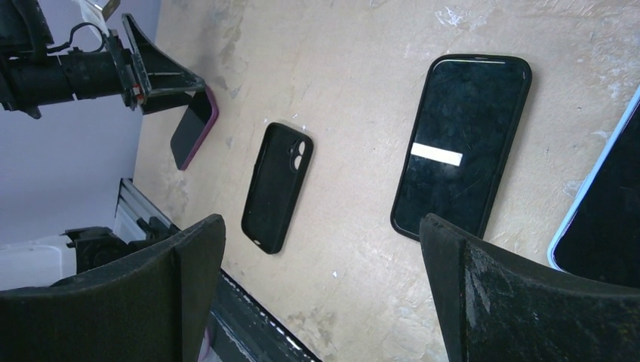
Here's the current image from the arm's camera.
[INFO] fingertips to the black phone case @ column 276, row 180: 257 millimeters
